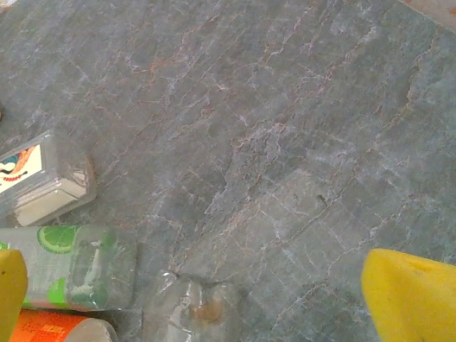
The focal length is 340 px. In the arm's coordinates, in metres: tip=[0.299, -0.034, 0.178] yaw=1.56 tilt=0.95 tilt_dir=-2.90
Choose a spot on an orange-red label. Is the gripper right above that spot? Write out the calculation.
Orange-red label: at (38, 330)
Spot straight below the gripper: (270, 286)
Error right in the picture ≈ -0.143 m
Error up in the picture ≈ -0.026 m
Picture right, in the arm's axes = (cos(yaw), sin(yaw)) = (cos(1.56), sin(1.56)) = (0.011, 1.000)
Picture up, in the arm's axes = (-sin(yaw), cos(yaw)) = (-1.000, 0.011)
Move = error right * picture right + error up * picture up = -0.143 * (0.011, 1.000) + (-0.026) * (-1.000, 0.011) = (0.024, -0.143) m
Goal = tip + move = (0.299, -0.034) + (0.024, -0.143) = (0.323, -0.177) m
Length of the move = sqrt(0.024^2 + (-0.143)^2) = 0.145 m
Lined up (within 0.02 m)? 0.145 >= 0.02, so no
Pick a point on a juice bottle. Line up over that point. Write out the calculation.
Juice bottle: at (80, 266)
Spot straight below the gripper: (270, 286)
Error right in the picture ≈ -0.114 m
Error up in the picture ≈ 0.012 m
Picture right, in the arm's axes = (cos(yaw), sin(yaw)) = (cos(1.56), sin(1.56)) = (0.011, 1.000)
Picture up, in the arm's axes = (-sin(yaw), cos(yaw)) = (-1.000, 0.011)
Move = error right * picture right + error up * picture up = -0.114 * (0.011, 1.000) + 0.012 * (-1.000, 0.011) = (-0.013, -0.114) m
Goal = tip + move = (0.299, -0.034) + (-0.013, -0.114) = (0.286, -0.148) m
Length of the move = sqrt((-0.013)^2 + (-0.114)^2) = 0.115 m
Already lined up (within 0.02 m)? 0.115 >= 0.02, so no
